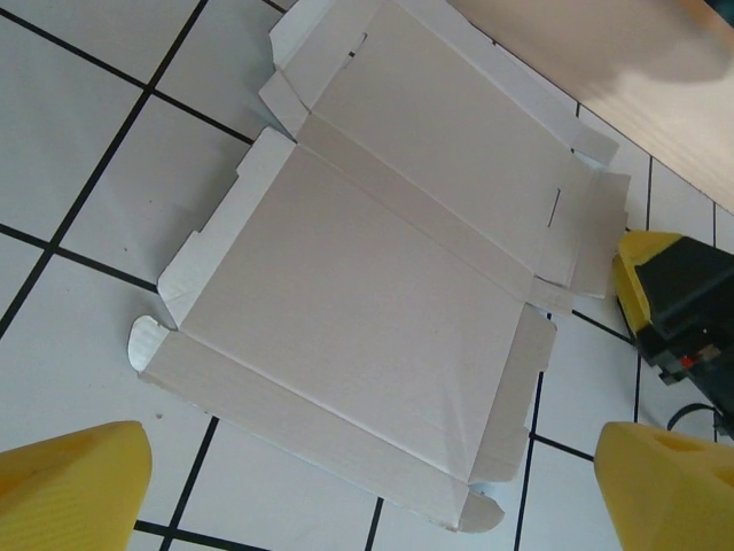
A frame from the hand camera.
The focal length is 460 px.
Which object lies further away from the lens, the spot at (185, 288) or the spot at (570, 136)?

spot at (570, 136)

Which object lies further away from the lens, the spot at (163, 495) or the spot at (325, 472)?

spot at (325, 472)

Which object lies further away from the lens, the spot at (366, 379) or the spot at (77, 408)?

spot at (366, 379)

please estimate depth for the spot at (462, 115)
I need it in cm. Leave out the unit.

34.3

